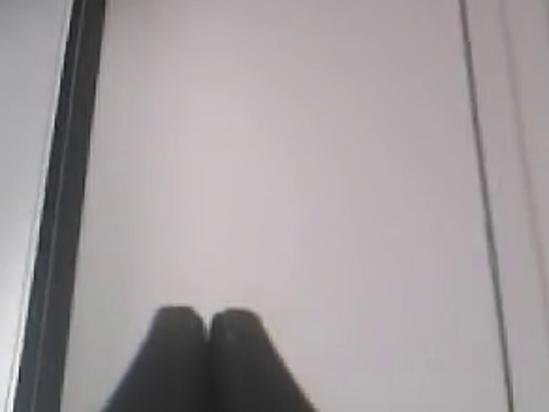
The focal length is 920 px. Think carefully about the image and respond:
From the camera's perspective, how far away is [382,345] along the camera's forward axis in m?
1.299

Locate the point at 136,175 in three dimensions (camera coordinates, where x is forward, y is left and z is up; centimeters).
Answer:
(162.7, 24.4, 5.3)

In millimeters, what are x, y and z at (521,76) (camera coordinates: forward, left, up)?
(1314, -343, 182)

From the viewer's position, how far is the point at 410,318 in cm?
128.7

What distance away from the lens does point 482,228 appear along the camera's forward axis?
1.267 metres

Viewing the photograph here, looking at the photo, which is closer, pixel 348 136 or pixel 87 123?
pixel 348 136

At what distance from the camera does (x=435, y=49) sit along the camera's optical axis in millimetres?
1397

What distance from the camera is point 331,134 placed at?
1449 millimetres

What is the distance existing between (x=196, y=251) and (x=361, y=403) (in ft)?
1.234

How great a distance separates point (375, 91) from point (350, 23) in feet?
0.447

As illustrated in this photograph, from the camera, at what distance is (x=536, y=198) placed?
1.245m

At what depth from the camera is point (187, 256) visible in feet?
4.973

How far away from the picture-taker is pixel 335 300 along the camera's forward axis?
1357mm

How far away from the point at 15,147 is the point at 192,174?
40.6 centimetres

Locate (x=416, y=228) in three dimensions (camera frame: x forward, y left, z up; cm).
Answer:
(132.3, -19.7, -3.0)

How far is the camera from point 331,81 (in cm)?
148.0

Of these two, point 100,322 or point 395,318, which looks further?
point 100,322

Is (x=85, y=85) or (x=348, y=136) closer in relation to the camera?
(x=348, y=136)

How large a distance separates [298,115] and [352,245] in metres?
0.249

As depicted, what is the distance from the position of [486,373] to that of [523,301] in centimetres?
10.1

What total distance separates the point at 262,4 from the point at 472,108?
45.5cm
